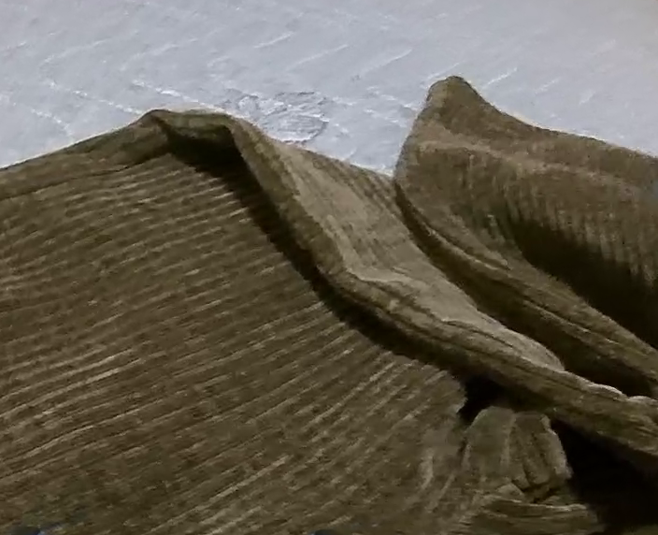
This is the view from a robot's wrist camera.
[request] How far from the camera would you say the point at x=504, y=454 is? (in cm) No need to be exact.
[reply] ~23 centimetres
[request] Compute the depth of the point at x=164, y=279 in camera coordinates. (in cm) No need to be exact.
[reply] ~25 centimetres
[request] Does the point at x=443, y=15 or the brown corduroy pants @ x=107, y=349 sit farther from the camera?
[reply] The point at x=443, y=15
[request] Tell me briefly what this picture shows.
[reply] It shows a close view of a crumpled brown corduroy-like garment or cloth on a light grey surface.
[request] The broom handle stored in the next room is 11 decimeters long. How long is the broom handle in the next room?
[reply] 11 decimeters
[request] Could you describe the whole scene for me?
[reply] A brown, ribbed piece of cloth that looks like corduroy lies across a pale grey surface. It is rumpled, with a long raised fold running down toward the right and another peak of fabric behind it. Dark shadows sit in the folds, especially near the lower right.
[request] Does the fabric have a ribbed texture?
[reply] Yes, raised parallel ribs run across the fabric.
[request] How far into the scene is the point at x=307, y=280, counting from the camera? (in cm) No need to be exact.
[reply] ~27 centimetres
